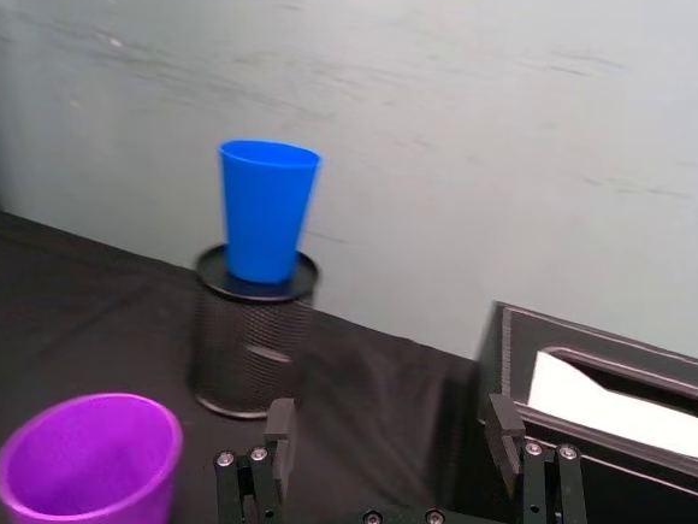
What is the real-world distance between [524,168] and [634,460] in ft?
1.624

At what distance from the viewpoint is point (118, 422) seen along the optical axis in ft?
0.705

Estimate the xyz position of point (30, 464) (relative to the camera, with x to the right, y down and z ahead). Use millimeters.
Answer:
(-128, 82, 193)

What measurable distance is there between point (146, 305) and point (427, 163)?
43.3 cm

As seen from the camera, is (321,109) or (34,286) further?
(321,109)

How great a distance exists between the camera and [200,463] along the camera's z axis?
292 mm

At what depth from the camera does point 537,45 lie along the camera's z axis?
1.942 ft

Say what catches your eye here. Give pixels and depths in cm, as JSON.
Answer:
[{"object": "purple cup", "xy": [88, 472], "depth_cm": 21.8}, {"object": "blue cup", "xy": [265, 212], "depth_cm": 28.3}, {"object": "black tissue box", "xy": [623, 412], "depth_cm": 25.6}]

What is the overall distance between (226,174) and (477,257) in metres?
0.511

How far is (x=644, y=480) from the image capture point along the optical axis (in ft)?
0.741

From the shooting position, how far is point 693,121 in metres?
0.575

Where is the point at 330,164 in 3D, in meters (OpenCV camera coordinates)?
(-0.028, -0.150, 0.726)

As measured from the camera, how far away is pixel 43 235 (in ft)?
1.684

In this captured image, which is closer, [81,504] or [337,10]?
[81,504]

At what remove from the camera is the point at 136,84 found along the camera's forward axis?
2.520 feet

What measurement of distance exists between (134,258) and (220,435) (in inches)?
10.21

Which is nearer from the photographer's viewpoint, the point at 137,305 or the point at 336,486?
the point at 336,486

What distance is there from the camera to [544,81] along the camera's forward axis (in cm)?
60.5
